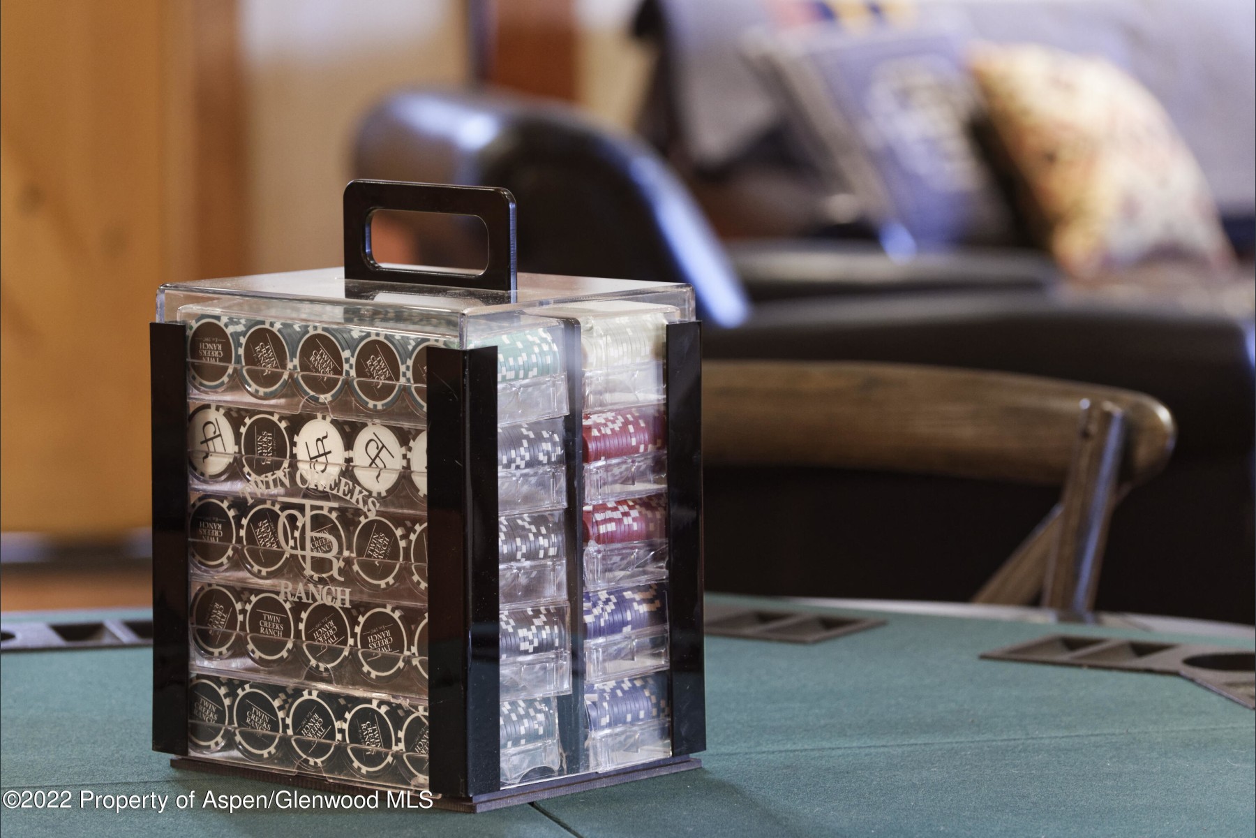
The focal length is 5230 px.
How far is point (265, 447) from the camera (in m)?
2.590
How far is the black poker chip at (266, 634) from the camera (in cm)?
259.3
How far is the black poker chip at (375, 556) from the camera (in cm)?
255.9
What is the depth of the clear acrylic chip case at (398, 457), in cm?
257.8
